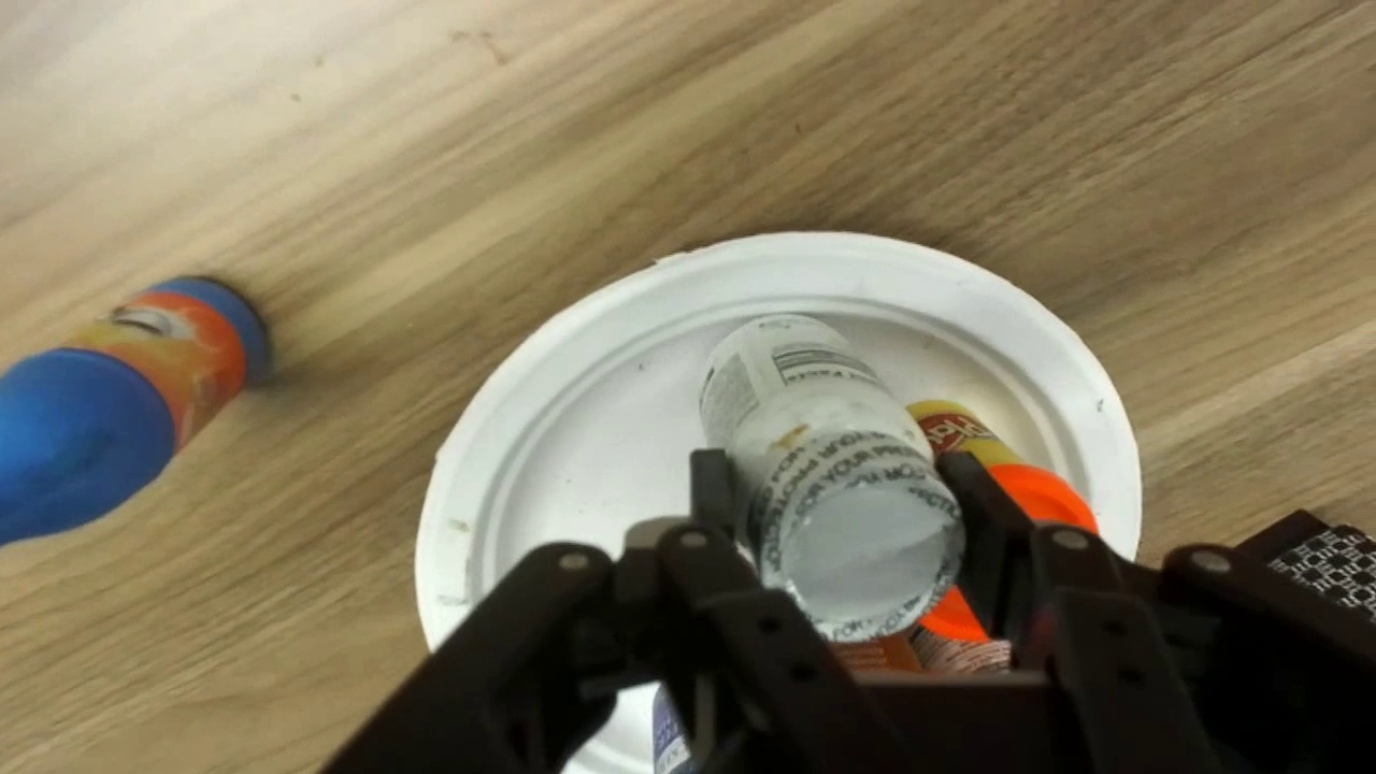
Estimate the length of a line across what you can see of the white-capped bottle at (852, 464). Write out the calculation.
True size ≈ 3.8 cm
Edges: (750, 505), (924, 437)
Size in the image = √((924 − 750)² + (505 − 437)²) = 187 px
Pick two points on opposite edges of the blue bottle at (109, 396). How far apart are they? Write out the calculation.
True size ≈ 3.3 cm
Edges: (75, 335), (155, 476)
Size in the image = √((155 − 75)² + (476 − 335)²) = 162 px
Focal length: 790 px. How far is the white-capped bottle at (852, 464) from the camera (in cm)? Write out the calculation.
Distance from the camera = focal length × true size / size in the image = 790 × 3.8 / 187 = 16.1 cm
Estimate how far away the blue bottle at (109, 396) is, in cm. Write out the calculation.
Distance from the camera = focal length × true size / size in the image = 790 × 3.3 / 162 = 16.1 cm
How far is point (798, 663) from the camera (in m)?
0.090
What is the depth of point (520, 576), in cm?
11.4
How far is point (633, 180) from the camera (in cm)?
20.3
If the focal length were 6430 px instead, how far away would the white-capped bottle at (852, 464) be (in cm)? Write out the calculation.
Distance from the camera = focal length × true size / size in the image = 6430 × 3.8 / 187 = 130.7 cm
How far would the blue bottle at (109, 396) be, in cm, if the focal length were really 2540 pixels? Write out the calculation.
Distance from the camera = focal length × true size / size in the image = 2540 × 3.3 / 162 = 51.7 cm
